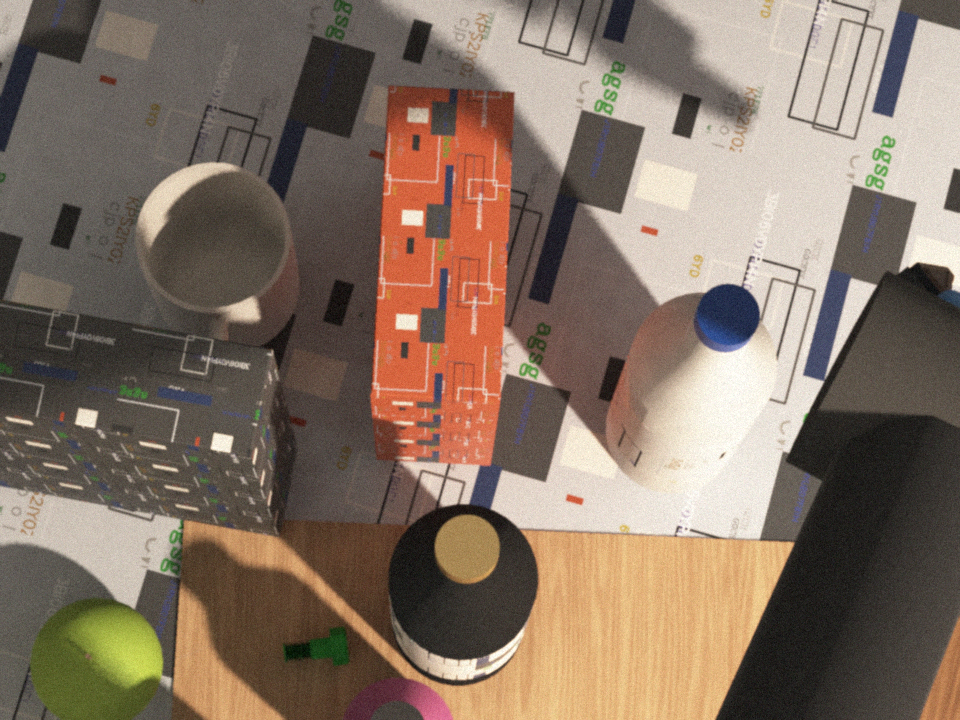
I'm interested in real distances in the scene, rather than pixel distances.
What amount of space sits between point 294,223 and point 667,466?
0.278 meters

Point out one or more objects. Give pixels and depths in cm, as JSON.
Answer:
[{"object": "box", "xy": [441, 274], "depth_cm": 138.7}]

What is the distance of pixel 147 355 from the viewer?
4.241 ft

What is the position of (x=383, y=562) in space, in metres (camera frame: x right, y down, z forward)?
(-0.055, 0.116, 1.552)

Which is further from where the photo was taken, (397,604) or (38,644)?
(38,644)

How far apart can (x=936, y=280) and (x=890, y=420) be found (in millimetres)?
242

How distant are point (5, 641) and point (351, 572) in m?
0.201

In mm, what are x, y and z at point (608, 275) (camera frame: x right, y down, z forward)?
(76, -50, 1591)

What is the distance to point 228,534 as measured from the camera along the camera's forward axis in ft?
5.095

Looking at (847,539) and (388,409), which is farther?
(388,409)

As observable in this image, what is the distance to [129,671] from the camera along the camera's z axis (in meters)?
1.476

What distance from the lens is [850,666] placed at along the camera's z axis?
3.307ft

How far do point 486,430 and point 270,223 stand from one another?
0.202 m

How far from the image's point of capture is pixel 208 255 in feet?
5.198

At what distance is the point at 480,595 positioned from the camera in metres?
1.312

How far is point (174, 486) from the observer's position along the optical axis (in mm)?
1428

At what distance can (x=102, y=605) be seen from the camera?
1.492 metres

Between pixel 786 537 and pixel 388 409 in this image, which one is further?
pixel 786 537
